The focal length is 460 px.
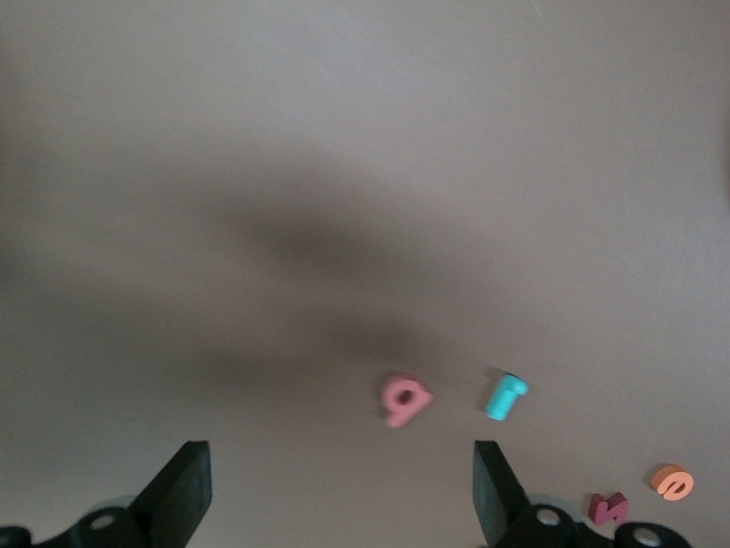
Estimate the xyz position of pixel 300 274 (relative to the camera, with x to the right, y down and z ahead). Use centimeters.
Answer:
(-3.6, 0.0, 26.0)

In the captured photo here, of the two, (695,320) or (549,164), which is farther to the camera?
(695,320)

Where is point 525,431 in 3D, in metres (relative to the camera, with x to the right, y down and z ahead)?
(0.108, 0.106, 0.306)

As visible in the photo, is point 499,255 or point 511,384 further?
point 511,384

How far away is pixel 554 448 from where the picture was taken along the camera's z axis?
31.2cm

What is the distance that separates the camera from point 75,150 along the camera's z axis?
0.231 metres

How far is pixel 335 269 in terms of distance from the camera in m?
0.261

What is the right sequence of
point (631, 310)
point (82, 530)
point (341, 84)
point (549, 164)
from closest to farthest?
point (82, 530)
point (341, 84)
point (549, 164)
point (631, 310)

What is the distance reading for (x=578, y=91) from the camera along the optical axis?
242mm

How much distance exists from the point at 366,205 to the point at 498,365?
13.2 cm

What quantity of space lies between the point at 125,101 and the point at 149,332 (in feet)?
0.407

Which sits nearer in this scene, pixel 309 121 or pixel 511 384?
pixel 309 121

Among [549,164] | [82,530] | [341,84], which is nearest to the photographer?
[82,530]

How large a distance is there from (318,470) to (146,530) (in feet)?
0.663

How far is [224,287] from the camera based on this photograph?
0.259 m

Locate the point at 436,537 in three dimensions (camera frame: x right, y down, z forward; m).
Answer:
(0.052, 0.191, 0.329)

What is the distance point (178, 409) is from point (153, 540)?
177mm

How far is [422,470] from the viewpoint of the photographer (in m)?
0.309

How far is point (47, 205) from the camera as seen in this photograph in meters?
0.238

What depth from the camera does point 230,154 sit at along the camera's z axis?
0.238 m

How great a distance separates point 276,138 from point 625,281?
0.222 m

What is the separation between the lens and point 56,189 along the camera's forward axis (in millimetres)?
236

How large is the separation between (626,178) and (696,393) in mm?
165
